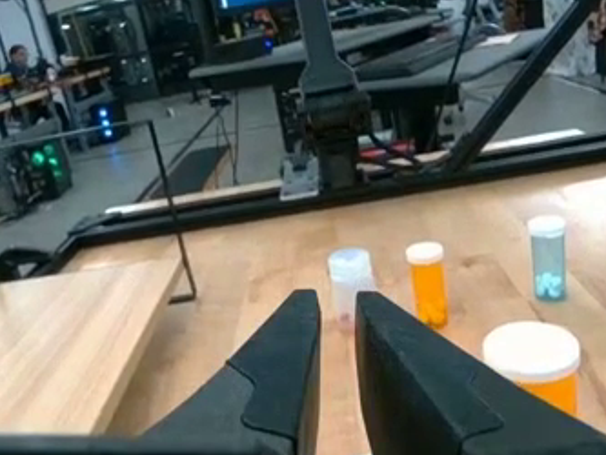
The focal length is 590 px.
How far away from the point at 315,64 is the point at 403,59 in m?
0.63

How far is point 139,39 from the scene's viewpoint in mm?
4813

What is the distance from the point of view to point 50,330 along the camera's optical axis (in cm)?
45.9

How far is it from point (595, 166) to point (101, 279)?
0.58 metres

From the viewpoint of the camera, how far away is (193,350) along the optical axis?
482 mm

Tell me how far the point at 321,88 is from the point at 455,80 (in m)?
0.52

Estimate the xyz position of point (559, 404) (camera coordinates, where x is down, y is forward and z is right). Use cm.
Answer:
(8.5, 28.6, 12.2)

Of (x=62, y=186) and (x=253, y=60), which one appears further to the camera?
(x=62, y=186)

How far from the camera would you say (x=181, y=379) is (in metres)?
0.44

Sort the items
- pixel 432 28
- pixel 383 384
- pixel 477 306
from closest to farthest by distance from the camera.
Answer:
1. pixel 383 384
2. pixel 477 306
3. pixel 432 28

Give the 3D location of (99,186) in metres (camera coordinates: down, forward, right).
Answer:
(-0.321, 4.542, -1.602)

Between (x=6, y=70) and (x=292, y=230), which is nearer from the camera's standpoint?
(x=292, y=230)

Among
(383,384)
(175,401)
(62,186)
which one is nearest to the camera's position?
(383,384)

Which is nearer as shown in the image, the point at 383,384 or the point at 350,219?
the point at 383,384

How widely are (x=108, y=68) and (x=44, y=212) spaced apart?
143.7 cm

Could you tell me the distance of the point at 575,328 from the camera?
416mm

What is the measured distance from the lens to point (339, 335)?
0.46 meters

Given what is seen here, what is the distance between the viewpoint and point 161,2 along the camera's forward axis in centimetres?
487.1

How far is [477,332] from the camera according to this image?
43.3 centimetres

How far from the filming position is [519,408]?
0.07 metres

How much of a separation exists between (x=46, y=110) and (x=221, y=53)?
12.988ft

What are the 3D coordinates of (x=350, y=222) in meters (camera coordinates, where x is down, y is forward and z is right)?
(-0.005, 0.692, 0.054)

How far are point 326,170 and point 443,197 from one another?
0.501ft
